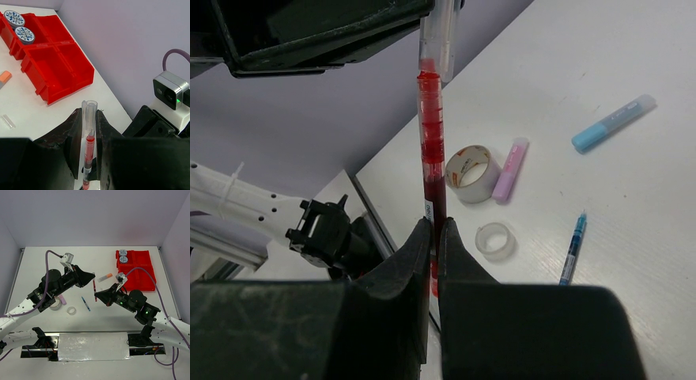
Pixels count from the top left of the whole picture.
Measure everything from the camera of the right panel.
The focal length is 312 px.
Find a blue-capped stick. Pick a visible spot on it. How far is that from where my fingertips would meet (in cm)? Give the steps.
Where the fingertips would meet: pixel (437, 227), depth ≈ 14.9 cm
Blue-capped stick: pixel (613, 123), depth ≈ 42.5 cm
Ahead = object depth - fingertip depth = 42.5 - 14.9 = 27.6 cm
Right of the fingertips ≈ 23.2 cm
Down from the fingertips ≈ -10.8 cm
Straight-line distance = √(ahead² + right² + down²) = √(27.6² + 23.2² + (-10.8)²) = 37.6 cm
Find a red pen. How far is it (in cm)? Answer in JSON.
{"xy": [433, 142], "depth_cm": 12.6}
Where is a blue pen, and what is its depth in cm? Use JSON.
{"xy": [573, 248], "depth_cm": 36.7}
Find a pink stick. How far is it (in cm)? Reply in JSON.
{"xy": [509, 168], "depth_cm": 47.8}
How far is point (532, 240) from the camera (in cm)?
40.7
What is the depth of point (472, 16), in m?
0.747
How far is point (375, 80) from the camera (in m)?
0.706
